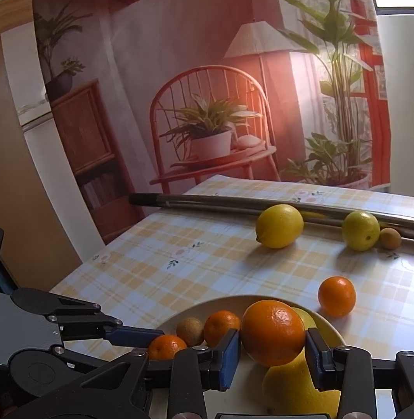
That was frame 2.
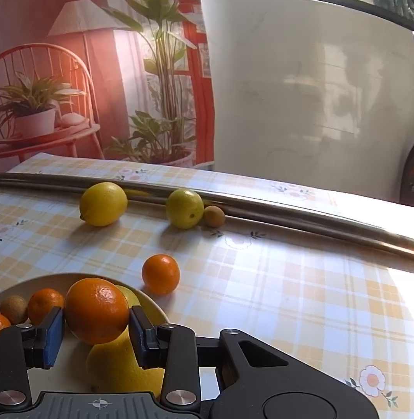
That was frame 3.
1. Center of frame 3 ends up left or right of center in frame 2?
Right.
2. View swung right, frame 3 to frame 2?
No.
